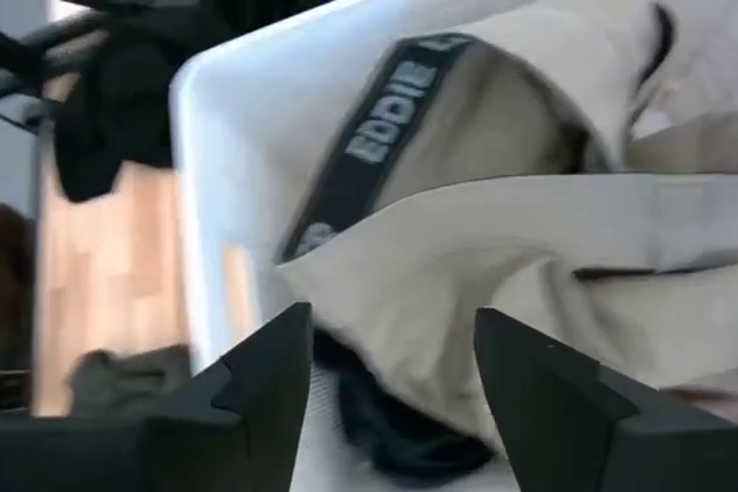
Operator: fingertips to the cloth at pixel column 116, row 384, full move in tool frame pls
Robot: left 245 millimetres, down 223 millimetres, forward 263 millimetres
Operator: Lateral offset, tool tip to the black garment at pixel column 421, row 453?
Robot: right 30 millimetres
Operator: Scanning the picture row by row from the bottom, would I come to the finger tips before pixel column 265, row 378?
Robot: no
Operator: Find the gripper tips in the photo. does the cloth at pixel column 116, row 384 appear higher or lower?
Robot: lower
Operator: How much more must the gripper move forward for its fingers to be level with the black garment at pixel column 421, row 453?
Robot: 109 millimetres
